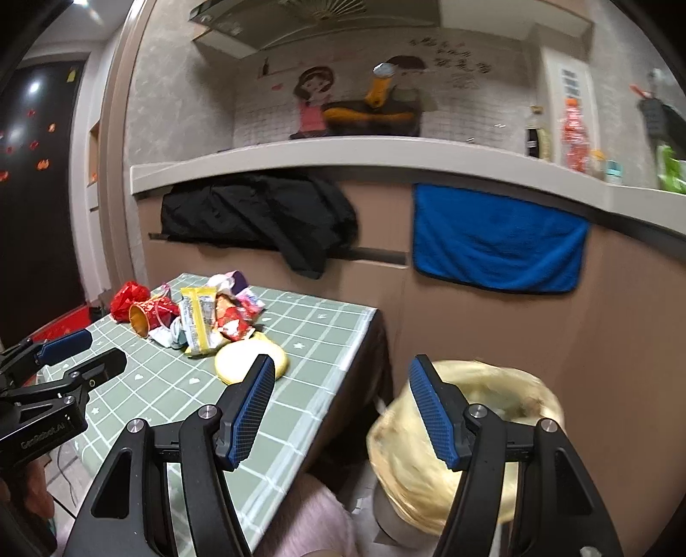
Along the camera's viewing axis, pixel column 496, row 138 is thirty inches out.
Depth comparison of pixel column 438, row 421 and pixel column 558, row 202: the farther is pixel column 558, row 202.
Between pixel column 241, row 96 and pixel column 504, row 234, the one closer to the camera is pixel column 504, row 234.
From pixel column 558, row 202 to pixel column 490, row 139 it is twenty-four inches.
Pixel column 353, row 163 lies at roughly seventeen inches from the camera.
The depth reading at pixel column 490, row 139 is thirty inches.
